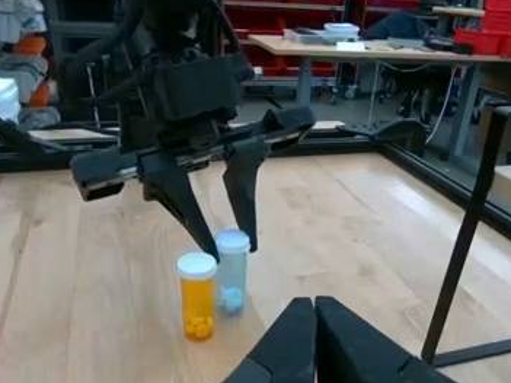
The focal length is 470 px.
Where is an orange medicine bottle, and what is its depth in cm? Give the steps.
Pixel: (197, 265)
Endpoints: (197, 252), (197, 340)
Apparent size = 340 - 252 = 88 px
Actual size ≈ 6.5 cm
Distance = focal length · actual size / apparent size = 470 · 6.5 / 88 = 34.7 cm
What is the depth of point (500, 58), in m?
2.677
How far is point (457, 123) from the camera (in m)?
3.248
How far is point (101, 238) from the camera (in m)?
0.465
